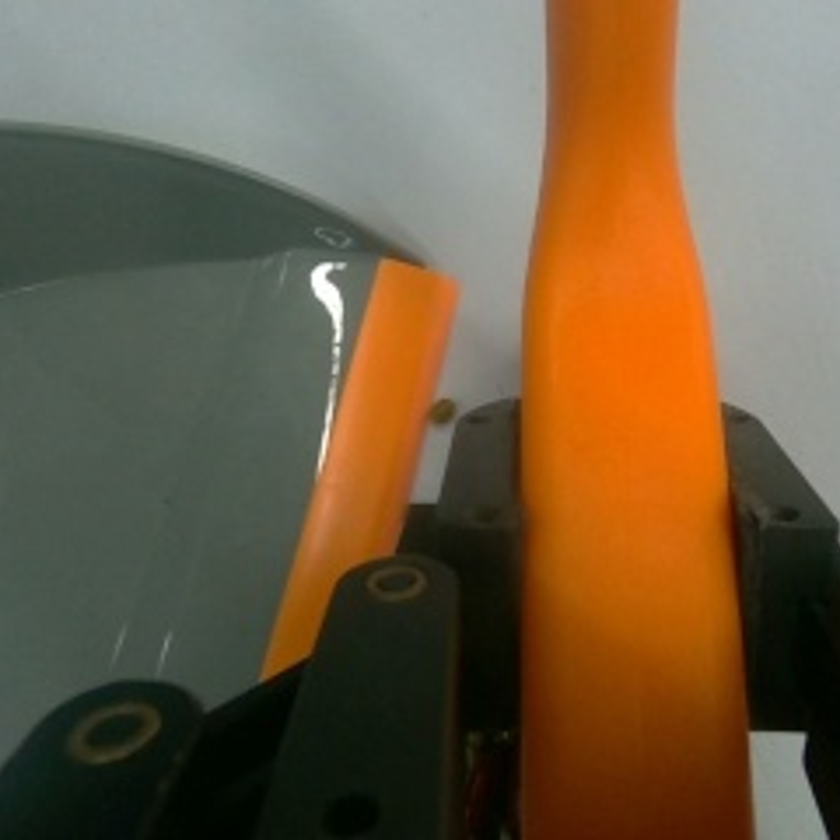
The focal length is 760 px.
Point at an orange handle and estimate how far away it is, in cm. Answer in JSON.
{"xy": [631, 659], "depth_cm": 7.5}
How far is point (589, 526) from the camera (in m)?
0.081
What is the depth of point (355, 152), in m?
0.171
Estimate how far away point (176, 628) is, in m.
0.141
